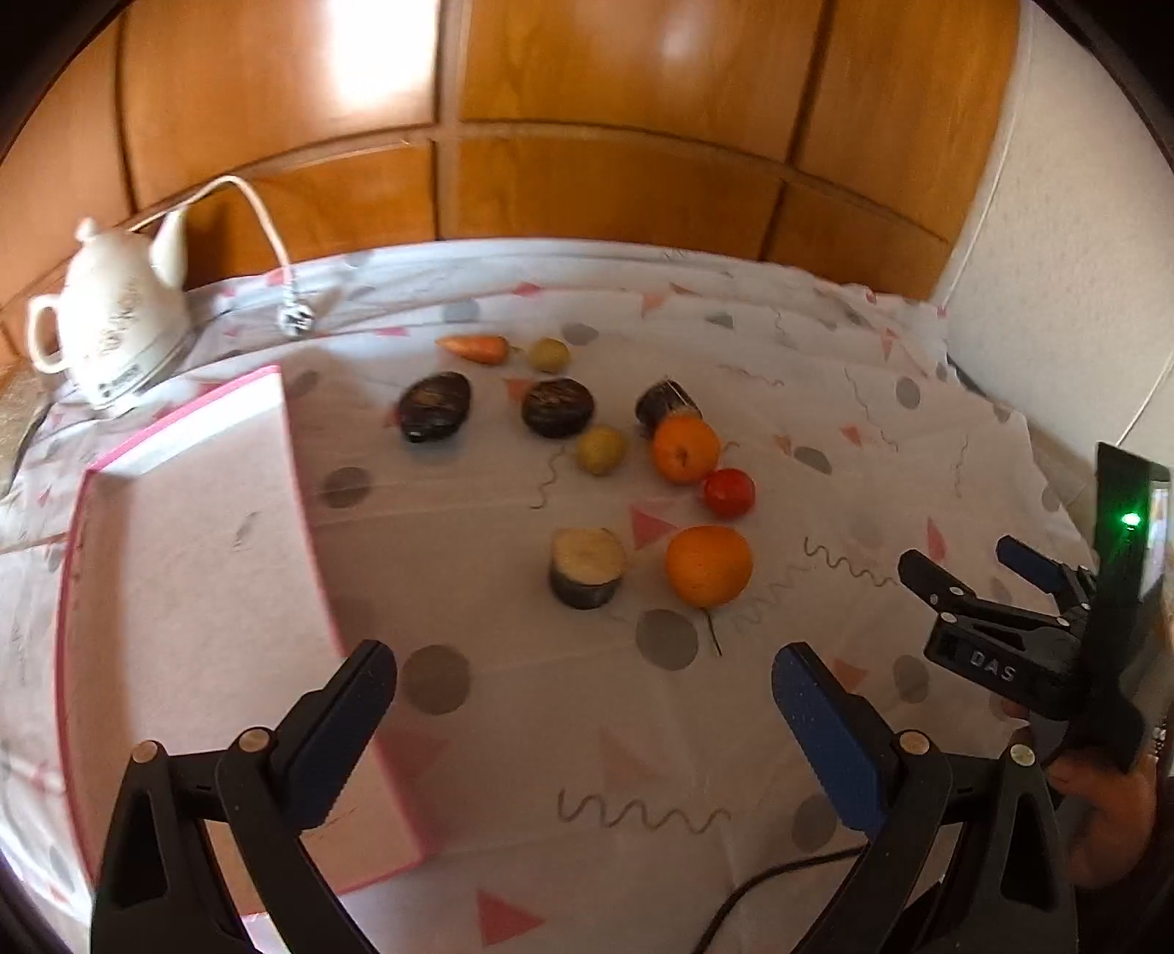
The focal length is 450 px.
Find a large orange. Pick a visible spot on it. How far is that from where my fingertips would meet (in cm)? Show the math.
Where the fingertips would meet: at (582, 629), depth ≈ 13.1 cm
Large orange: at (708, 564), depth ≈ 19.2 cm
Forward = object depth - fingertip depth = 19.2 - 13.1 = 6.1 cm
Right of the fingertips ≈ 5.5 cm
Down from the fingertips ≈ -1.2 cm
Distance = √(forward² + right² + down²) = √(6.1² + 5.5² + (-1.2)²) = 8.3 cm
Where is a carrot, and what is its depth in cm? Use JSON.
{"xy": [475, 348], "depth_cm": 30.3}
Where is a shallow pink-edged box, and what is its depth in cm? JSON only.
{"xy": [197, 586], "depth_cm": 17.1}
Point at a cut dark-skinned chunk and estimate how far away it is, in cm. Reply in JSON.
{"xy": [588, 566], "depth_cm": 19.2}
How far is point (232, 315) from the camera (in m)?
0.338
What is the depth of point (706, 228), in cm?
43.9
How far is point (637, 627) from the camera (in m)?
0.200
